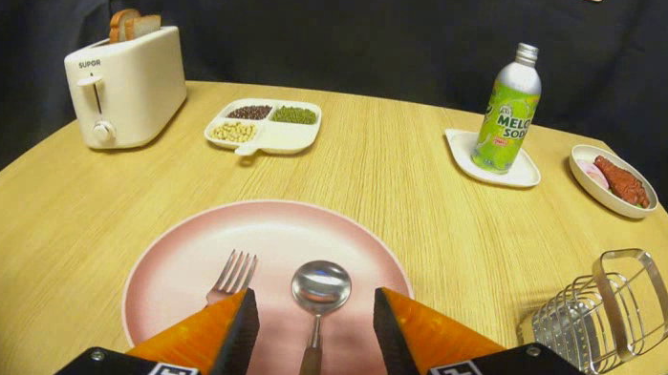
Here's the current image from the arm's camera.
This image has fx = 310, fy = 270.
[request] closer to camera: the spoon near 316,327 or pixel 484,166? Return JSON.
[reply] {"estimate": "spoon near 316,327"}
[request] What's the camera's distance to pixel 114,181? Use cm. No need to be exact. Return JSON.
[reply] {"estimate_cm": 30}
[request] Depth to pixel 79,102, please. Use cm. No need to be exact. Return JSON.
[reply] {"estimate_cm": 29}
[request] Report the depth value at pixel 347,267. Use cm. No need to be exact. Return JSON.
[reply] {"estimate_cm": 24}
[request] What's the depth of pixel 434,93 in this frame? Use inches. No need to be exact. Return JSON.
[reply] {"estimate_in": 25}
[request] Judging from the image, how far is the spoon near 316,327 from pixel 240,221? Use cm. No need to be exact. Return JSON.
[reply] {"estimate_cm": 12}
